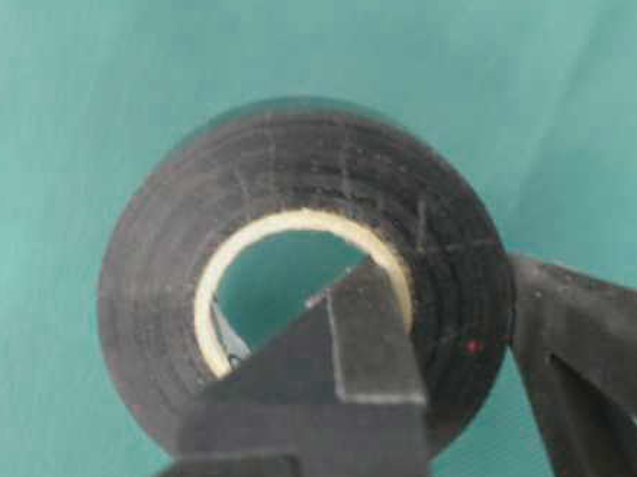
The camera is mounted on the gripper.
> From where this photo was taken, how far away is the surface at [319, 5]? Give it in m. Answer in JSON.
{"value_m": 0.216}
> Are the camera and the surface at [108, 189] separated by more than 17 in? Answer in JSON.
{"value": false}
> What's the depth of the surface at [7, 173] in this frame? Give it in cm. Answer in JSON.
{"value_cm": 20.0}
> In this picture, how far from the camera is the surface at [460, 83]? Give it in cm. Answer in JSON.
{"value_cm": 22.1}
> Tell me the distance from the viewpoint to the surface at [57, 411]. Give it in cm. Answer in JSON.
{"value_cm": 19.8}
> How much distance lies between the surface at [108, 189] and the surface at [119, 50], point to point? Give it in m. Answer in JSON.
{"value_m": 0.031}
